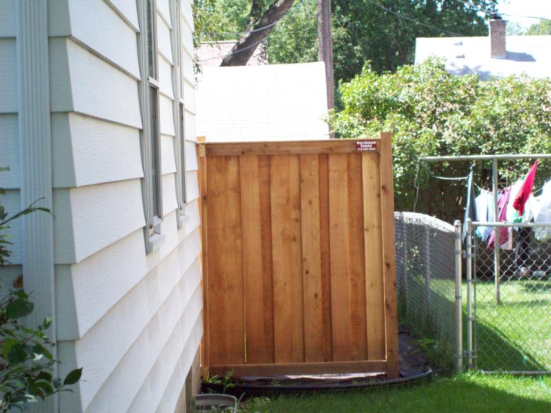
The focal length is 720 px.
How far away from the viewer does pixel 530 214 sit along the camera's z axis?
10.7 metres

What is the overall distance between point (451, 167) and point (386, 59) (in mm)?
22614

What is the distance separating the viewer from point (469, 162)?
12.9 m

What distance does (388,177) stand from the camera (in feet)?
20.1

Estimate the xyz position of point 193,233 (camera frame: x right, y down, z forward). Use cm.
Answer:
(-64, 21, 564)

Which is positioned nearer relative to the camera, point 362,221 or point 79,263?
point 79,263

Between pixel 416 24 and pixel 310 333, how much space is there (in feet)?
98.6

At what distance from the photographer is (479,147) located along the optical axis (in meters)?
12.5

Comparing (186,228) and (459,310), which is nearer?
(186,228)

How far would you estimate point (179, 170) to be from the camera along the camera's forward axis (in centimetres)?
469

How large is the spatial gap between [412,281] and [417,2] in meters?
28.9

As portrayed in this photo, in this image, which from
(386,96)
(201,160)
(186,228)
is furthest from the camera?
(386,96)

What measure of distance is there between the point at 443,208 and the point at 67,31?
12.0 meters

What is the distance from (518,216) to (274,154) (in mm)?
5495

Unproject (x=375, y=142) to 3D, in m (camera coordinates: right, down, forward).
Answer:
(0.85, -0.55, 6.14)

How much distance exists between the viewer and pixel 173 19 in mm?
4773

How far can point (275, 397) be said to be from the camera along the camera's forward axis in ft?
19.5

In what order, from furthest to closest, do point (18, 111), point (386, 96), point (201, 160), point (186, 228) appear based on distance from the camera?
1. point (386, 96)
2. point (201, 160)
3. point (186, 228)
4. point (18, 111)

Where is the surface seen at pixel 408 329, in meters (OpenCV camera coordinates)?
(1.53, 1.41, 8.27)

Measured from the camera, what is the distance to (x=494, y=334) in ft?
26.0

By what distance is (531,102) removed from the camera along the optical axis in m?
12.8

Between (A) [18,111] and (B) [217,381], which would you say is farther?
(B) [217,381]

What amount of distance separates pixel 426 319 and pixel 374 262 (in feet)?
6.01
